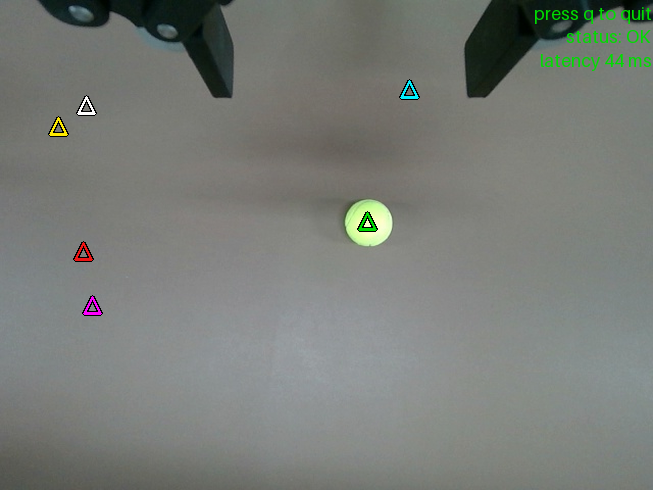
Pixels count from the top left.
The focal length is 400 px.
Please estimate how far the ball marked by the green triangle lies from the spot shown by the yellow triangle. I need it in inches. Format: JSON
{"answer_in": 18.9}
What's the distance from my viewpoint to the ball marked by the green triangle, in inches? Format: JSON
{"answer_in": 21.0}
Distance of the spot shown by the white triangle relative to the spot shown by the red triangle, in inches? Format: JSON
{"answer_in": 8.7}
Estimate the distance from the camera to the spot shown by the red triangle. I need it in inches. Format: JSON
{"answer_in": 22.2}
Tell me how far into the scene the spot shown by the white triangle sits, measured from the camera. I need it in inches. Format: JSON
{"answer_in": 23.3}
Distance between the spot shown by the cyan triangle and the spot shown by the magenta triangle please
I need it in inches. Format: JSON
{"answer_in": 22.3}
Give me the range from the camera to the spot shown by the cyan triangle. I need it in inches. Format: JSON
{"answer_in": 24.1}
